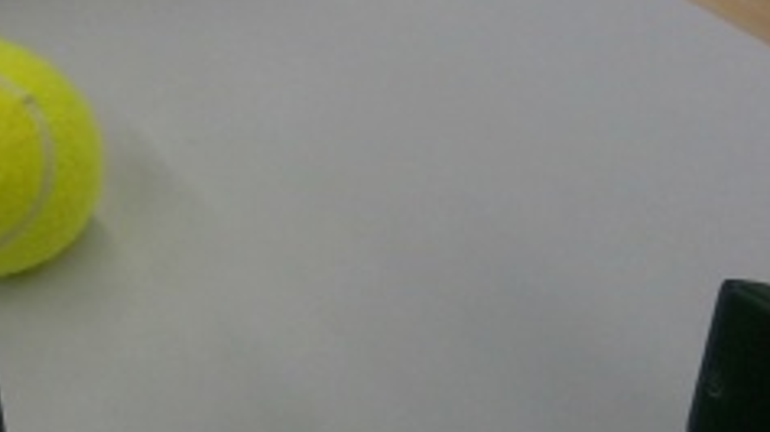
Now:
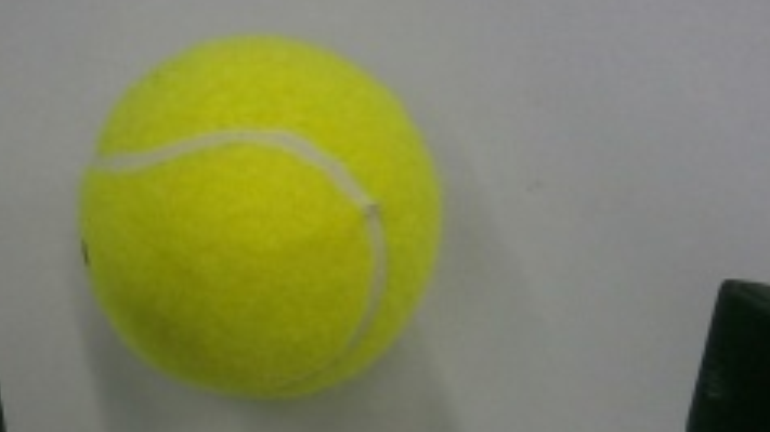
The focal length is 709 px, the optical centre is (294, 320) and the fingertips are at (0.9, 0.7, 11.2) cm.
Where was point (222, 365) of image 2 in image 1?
out of view
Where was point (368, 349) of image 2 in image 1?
[62, 202]
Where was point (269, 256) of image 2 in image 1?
out of view
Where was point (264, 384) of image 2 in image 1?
out of view
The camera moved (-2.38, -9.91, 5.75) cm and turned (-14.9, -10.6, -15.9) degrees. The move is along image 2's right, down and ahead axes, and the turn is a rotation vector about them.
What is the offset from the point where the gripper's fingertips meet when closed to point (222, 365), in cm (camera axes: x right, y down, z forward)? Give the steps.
Same point in image 1: out of view, so can't triangulate
Depth by eye ≈ 11.9 cm
Right of the camera = (x − centre x) × depth ÷ focal length = (222 − 294) × 11.9 ÷ 709 = -1.2 cm
Down from the camera = (y − centre y) × depth ÷ focal length = (365 − 320) × 11.9 ÷ 709 = 0.8 cm
From the fingertips = (right, down, depth) − fingertips = (-1.2, 0.8, 11.9) − (0.9, 0.7, 11.2) = (-2.1, 0.1, 0.7) cm
Between the fingers? maybe
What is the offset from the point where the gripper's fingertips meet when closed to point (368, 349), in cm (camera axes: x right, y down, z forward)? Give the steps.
Same point in image 1: (62, 202)
Lens distortion: small
Corrected for the turn = (62, 202) rotated by (14.9, 10.6, 15.9) degrees = (254, -36)
Parallax in y = -36 − 349 = -385 px
Pixels from centre = -36 − 320 = -356 px
Depth = (focal length × move down − pixels from centre × move ahead) ÷ parallax = (709 × (-9.91) − (-356) × 5.75) ÷ (-385) = (-7026.19 − (-2047)) ÷ (-385) = -4979.19 ÷ (-385) = 12.9 cm
Right of the camera = (x − centre x) × depth ÷ focal length = (368 − 294) × 12.9 ÷ 709 = 1.3 cm
Down from the camera = (y − centre y) × depth ÷ focal length = (349 − 320) × 12.9 ÷ 709 = 0.5 cm
From the fingertips = (right, down, depth) − fingertips = (1.3, 0.5, 12.9) − (0.9, 0.7, 11.2) = (0.4, -0.2, 1.7) cm
Between the fingers? no
